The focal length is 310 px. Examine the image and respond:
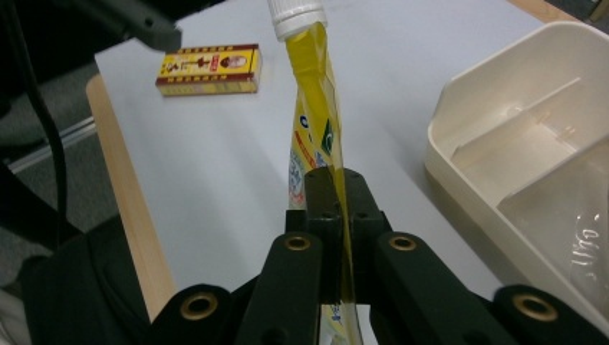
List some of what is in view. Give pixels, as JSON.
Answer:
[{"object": "pouch", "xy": [316, 137]}]

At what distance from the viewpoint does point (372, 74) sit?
1.194 feet

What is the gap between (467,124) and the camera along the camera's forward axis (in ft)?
0.964

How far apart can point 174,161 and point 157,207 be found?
0.054 meters

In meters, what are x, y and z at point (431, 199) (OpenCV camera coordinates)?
(0.116, 0.025, 0.283)

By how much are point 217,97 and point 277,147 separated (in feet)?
0.359

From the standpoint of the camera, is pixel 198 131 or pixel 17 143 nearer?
pixel 198 131

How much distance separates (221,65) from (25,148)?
4.691ft

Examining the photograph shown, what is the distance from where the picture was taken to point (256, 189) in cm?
31.0

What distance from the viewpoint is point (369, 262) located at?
0.078 meters

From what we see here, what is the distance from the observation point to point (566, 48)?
250mm

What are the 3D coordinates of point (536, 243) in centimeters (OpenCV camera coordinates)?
(19.0, 5.8, 25.3)

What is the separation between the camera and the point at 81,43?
1379mm

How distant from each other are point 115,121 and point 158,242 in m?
0.187

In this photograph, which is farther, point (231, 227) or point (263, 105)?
point (263, 105)

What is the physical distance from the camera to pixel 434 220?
0.898 ft

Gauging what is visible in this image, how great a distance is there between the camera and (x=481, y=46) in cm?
36.4

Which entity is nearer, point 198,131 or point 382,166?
point 382,166
